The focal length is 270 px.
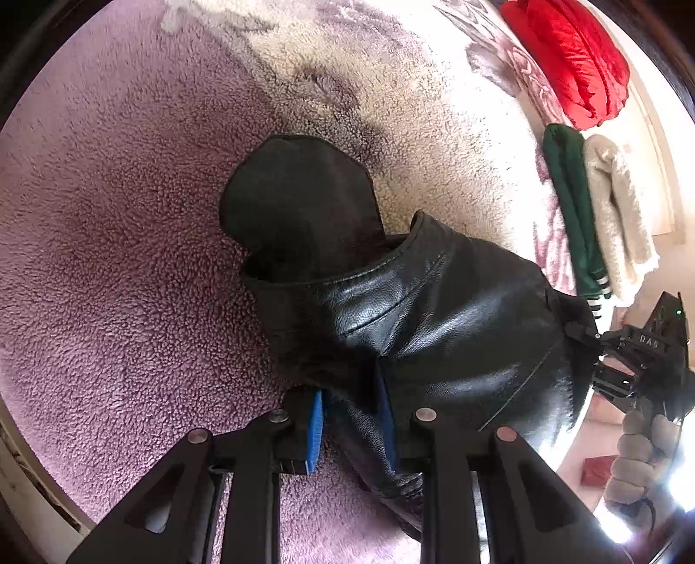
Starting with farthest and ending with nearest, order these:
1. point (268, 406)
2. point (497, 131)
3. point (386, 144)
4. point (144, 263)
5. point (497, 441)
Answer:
point (497, 131), point (386, 144), point (268, 406), point (144, 263), point (497, 441)

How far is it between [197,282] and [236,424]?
0.071m

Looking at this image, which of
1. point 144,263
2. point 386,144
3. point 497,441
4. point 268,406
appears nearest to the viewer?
point 497,441

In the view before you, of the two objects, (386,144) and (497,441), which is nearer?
(497,441)

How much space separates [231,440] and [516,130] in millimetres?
415

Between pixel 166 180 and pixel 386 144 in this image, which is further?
pixel 386 144

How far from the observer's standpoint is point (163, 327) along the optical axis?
0.096 metres

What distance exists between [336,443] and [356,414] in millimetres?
36

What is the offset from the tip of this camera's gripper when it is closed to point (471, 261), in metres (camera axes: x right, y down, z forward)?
(0.074, -0.053, 0.017)

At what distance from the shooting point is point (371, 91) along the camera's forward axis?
5.74 inches

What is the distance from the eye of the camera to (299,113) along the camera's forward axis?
124 mm

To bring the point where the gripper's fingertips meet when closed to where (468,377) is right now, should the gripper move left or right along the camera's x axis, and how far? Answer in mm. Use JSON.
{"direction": "right", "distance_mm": 70}

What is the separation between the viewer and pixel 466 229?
0.187 metres

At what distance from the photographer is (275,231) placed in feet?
0.381

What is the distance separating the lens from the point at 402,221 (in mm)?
156

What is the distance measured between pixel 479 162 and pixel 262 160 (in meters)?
0.191

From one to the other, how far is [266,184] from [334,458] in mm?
156

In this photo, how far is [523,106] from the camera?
0.287 meters

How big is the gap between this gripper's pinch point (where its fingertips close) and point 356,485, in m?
0.096

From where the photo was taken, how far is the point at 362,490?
0.476 feet

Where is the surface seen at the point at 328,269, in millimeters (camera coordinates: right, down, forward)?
(-9, -10, 117)

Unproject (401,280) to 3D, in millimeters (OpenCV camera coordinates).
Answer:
(23, -5, 117)

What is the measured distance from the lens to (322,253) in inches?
4.66

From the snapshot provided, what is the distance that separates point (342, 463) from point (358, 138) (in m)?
0.199

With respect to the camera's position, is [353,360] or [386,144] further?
[386,144]

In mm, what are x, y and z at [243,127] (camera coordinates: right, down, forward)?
(-55, -85, 110)

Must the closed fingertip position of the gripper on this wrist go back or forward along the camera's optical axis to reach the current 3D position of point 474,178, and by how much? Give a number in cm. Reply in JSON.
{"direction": "forward", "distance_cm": 6.4}
